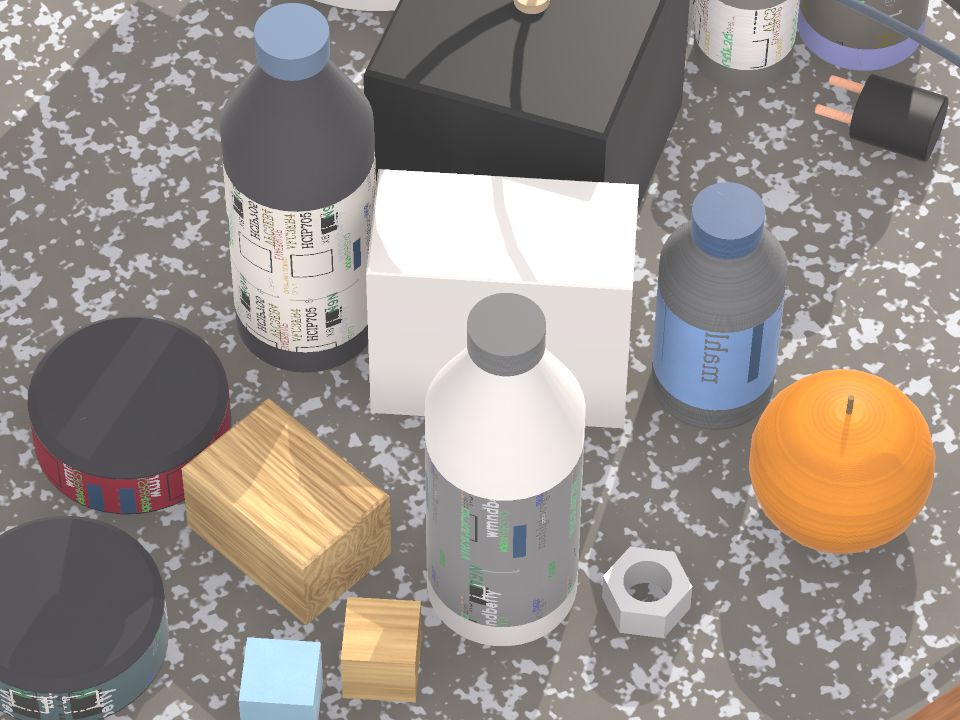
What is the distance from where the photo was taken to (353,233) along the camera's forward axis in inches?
60.21

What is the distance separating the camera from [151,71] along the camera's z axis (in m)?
1.694

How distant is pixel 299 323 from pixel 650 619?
20.1 cm

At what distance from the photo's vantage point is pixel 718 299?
1507 mm

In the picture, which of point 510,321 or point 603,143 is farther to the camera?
point 603,143

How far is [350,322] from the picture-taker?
62.02 inches

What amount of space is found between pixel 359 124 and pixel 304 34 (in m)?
0.053

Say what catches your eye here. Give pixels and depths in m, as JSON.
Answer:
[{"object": "cube", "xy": [381, 649], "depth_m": 1.474}]

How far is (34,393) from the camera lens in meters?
1.543

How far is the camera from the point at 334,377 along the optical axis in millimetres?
1591

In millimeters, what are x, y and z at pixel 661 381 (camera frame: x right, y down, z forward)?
(78, 9, 1570)

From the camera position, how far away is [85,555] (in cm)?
149.4

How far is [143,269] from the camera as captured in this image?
1.626 m

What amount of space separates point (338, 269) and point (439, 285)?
0.058 metres

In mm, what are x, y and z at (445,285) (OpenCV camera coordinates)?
(-14, -31, 1502)

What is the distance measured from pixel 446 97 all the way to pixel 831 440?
8.56 inches

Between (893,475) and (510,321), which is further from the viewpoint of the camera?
(893,475)
